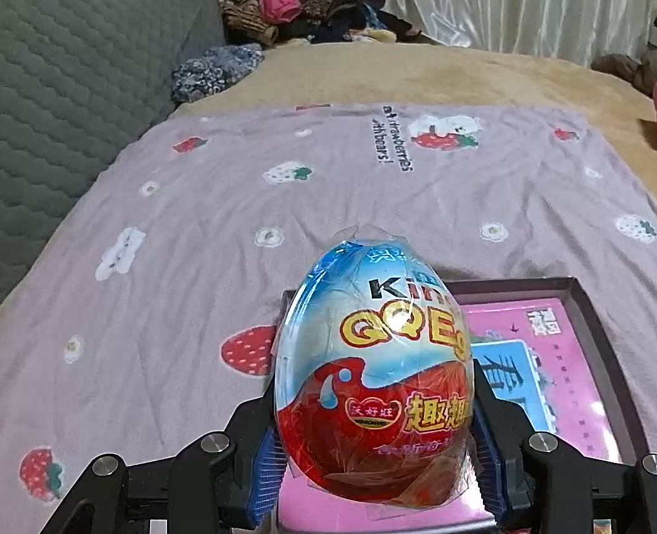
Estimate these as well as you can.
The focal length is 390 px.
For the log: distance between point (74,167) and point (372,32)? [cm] Best guess: 141.0 centimeters.
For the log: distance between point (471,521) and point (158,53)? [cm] Best guess: 120.2 centimeters.
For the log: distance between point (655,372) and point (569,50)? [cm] Best guess: 267.8 centimeters.
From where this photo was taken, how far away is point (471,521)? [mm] 228 millimeters from the camera.
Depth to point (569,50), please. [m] Point (569,50) sits about 1.981 meters away.
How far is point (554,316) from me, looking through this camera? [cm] The depth is 34.6 centimeters.
